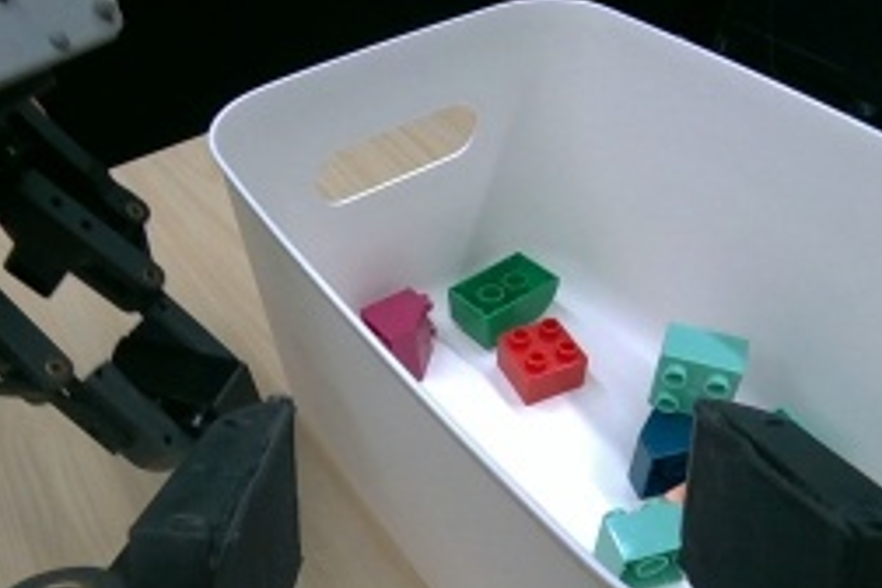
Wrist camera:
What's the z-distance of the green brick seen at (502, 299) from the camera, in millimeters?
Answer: The camera is 378 mm from the green brick seen at (502, 299).
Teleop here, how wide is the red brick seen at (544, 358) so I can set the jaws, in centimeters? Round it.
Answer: 3 cm or so.
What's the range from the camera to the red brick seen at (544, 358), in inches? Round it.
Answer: I'd say 14 in.
